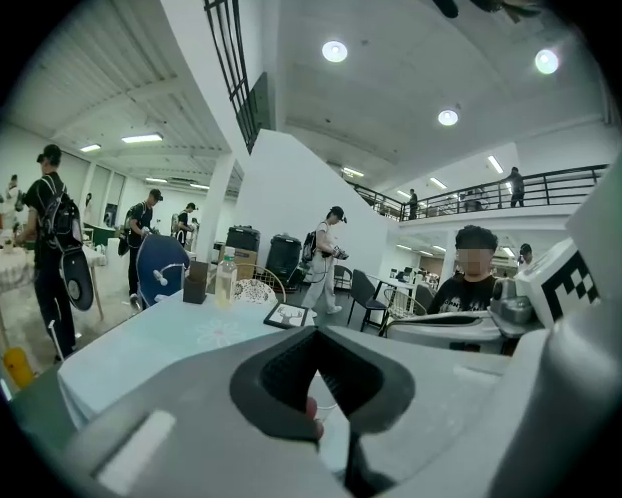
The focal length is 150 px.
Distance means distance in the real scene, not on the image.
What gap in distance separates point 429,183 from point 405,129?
3.064 metres

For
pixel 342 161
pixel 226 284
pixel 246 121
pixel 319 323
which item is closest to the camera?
pixel 226 284

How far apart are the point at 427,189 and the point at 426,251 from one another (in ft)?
9.324

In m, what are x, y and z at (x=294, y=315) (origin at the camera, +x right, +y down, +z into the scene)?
(-0.071, 0.281, 0.604)

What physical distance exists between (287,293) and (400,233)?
4778 millimetres

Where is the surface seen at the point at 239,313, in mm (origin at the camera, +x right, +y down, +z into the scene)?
(-280, 251, 533)

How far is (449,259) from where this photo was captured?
339.0cm

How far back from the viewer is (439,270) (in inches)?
209.06

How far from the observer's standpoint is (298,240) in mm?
2771

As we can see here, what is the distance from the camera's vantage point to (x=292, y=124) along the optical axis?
491.6 centimetres

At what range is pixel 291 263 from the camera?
2.734 m

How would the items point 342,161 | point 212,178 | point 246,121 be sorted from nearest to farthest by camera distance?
point 212,178, point 246,121, point 342,161

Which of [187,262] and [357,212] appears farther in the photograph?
[357,212]

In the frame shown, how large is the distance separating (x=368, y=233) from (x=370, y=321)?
2.300 meters

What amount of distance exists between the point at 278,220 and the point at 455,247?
15.733ft

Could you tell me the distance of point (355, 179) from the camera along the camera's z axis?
22.241ft

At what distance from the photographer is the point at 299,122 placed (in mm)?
4769

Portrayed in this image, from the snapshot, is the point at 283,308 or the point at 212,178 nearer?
the point at 283,308

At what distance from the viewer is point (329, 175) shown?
3414 mm

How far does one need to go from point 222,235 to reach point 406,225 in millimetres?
6546

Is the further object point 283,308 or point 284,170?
point 284,170

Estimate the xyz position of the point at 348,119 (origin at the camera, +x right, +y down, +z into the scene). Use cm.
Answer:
(124.1, -440.2, 412.8)

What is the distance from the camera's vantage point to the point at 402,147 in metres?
4.506
